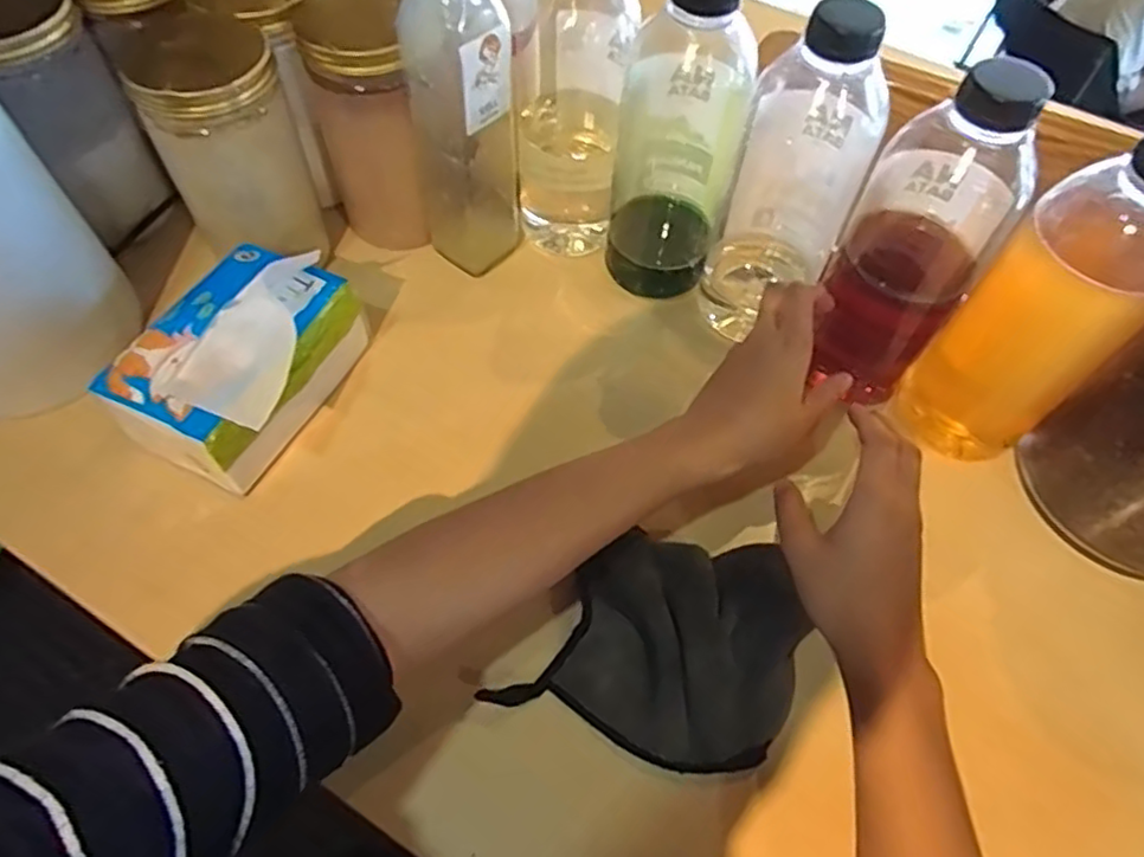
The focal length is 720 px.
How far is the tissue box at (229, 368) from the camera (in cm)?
46.7
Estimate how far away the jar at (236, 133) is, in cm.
50.6
